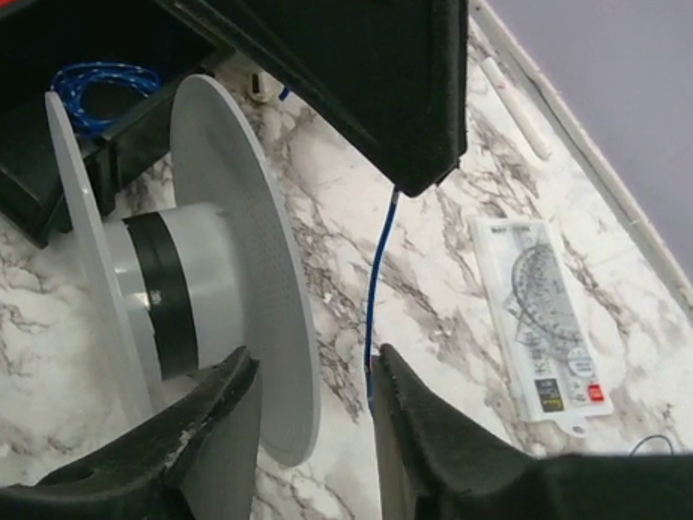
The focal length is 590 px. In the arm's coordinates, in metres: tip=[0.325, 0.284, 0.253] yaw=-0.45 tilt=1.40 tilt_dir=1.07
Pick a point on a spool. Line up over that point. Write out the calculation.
Spool: at (197, 278)
Spot straight below the gripper: (220, 508)
Offset right in the picture ~ -0.030 m
Offset up in the picture ~ 0.074 m
Picture right, in the arm's axes = (cos(yaw), sin(yaw)) = (cos(-0.45), sin(-0.45)) = (0.900, -0.435)
Picture up, in the arm's axes = (-sin(yaw), cos(yaw)) = (0.435, 0.900)
Move = offset right * picture right + offset up * picture up = -0.030 * (0.900, -0.435) + 0.074 * (0.435, 0.900) = (0.005, 0.080) m
Target = tip + move = (0.325, 0.284) + (0.005, 0.080) = (0.330, 0.364) m
Length of the move = sqrt(0.005**2 + 0.080**2) = 0.080 m
Already lined up (within 0.02 m)? 0.080 >= 0.02, so no
